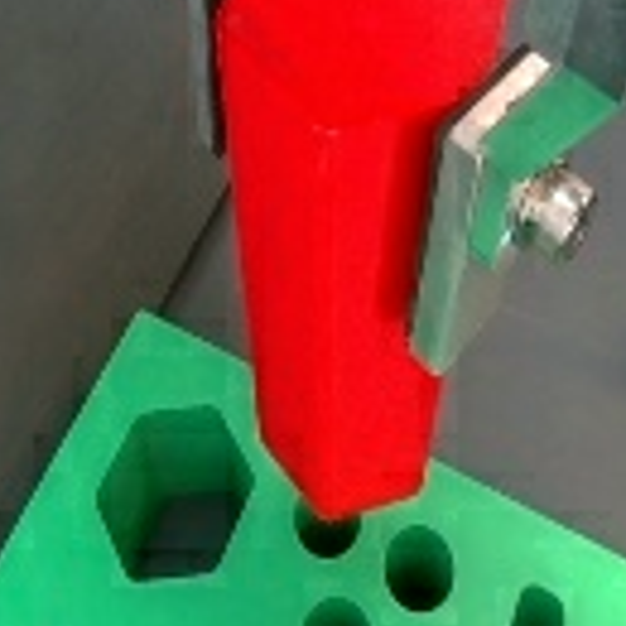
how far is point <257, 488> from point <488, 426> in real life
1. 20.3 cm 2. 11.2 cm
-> 2. 11.2 cm
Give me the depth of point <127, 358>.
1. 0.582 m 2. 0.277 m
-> 2. 0.277 m
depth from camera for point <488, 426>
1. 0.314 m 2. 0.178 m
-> 1. 0.314 m
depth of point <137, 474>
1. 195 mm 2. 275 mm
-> 2. 275 mm
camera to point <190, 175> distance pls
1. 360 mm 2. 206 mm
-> 1. 360 mm
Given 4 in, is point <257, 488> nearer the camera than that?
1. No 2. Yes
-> 1. No
